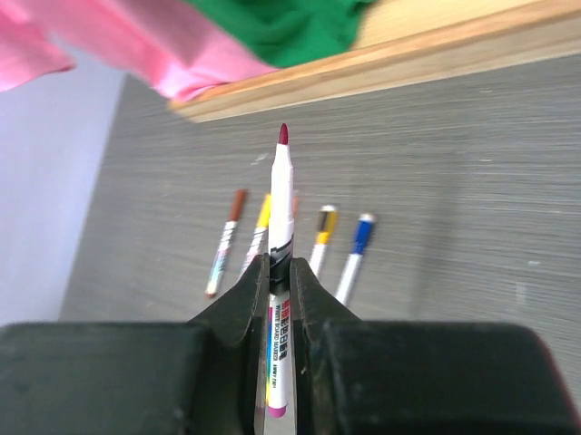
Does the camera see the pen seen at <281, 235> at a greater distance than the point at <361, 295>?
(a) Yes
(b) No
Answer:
b
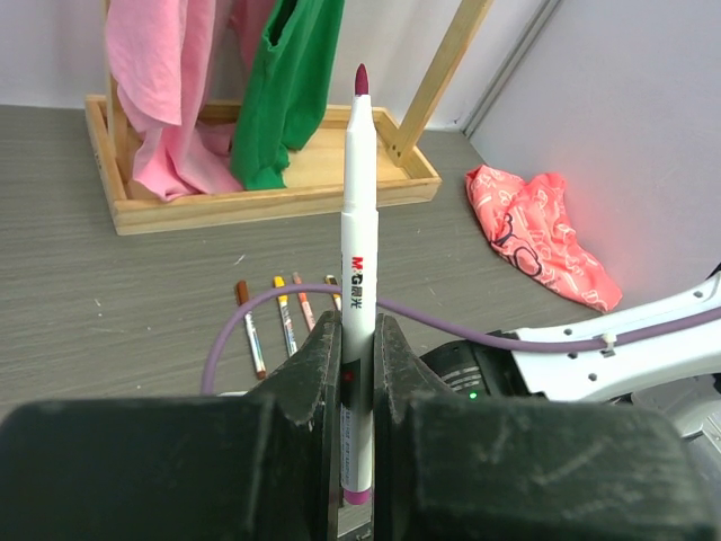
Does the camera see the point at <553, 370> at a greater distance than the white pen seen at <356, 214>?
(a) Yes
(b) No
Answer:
a
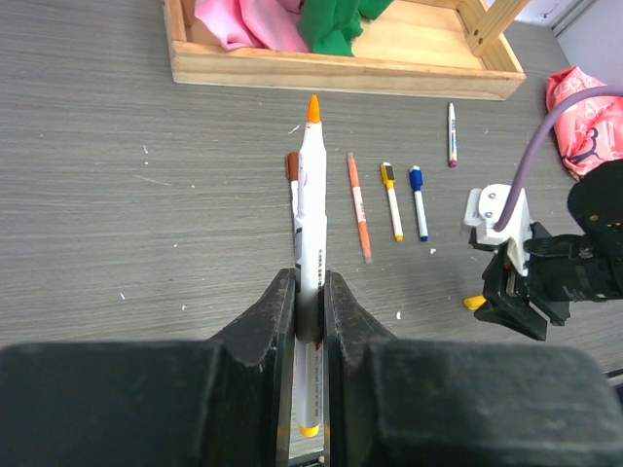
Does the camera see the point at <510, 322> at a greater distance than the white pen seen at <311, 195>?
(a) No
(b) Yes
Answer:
b
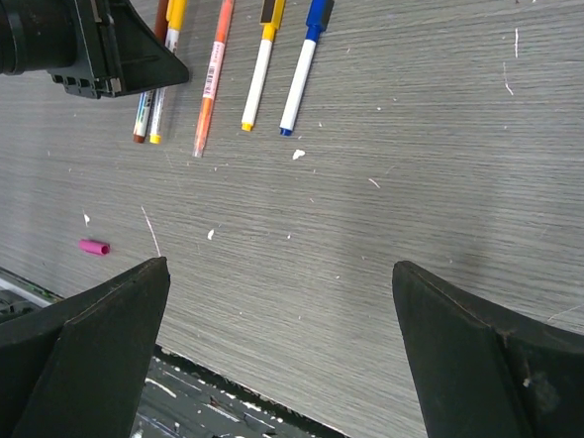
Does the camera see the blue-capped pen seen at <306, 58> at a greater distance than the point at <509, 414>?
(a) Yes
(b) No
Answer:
a
